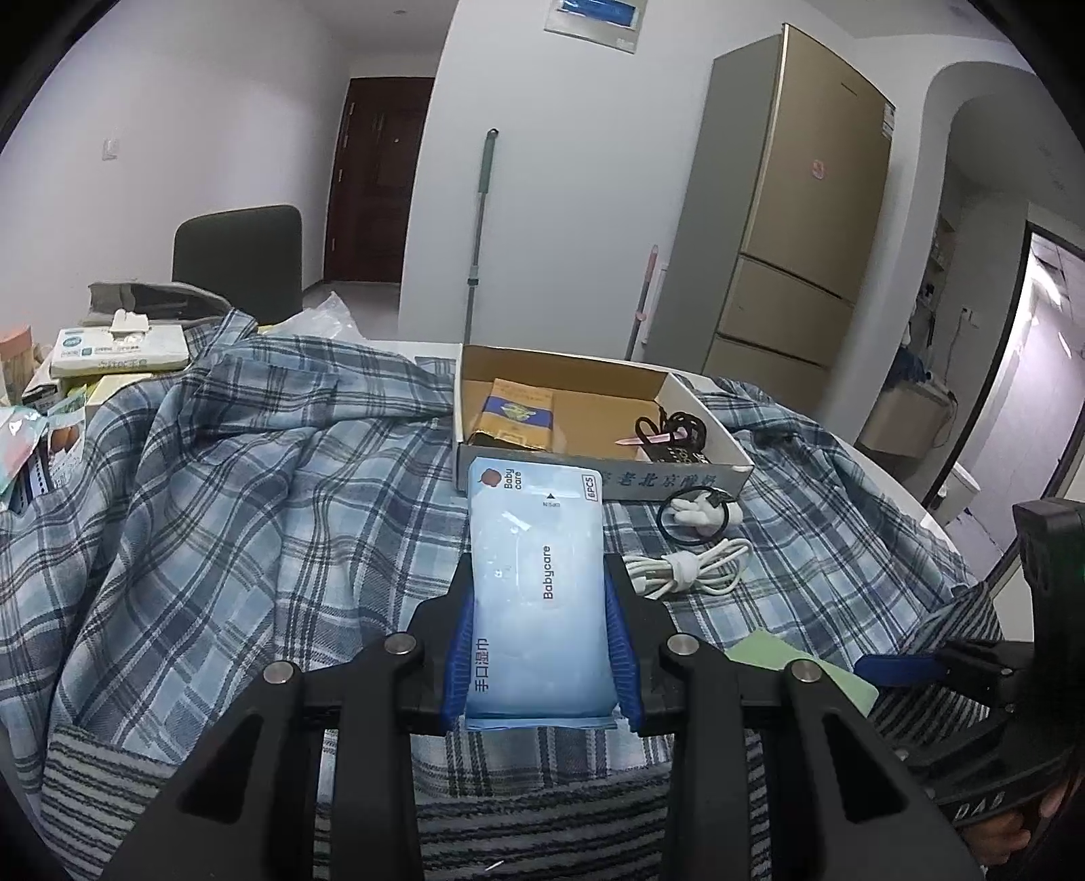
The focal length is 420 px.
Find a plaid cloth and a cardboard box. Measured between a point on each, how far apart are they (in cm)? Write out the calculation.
Plaid cloth: at (265, 503), depth ~ 21.0 cm
Cardboard box: at (601, 399), depth ~ 45.4 cm
Offset across the image ~ 24.8 cm
Depth offset = 45.4 - 21.0 = 24.4 cm
Straight-line distance = sqrt(offset across the image**2 + depth offset**2) = sqrt(24.8**2 + 24.4**2) = 34.8 cm
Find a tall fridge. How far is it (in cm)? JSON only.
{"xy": [774, 240], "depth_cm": 92.0}
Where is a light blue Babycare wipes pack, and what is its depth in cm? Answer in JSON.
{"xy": [540, 659], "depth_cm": 9.3}
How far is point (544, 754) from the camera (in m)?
0.145
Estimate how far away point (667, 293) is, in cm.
141.7
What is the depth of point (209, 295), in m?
0.374
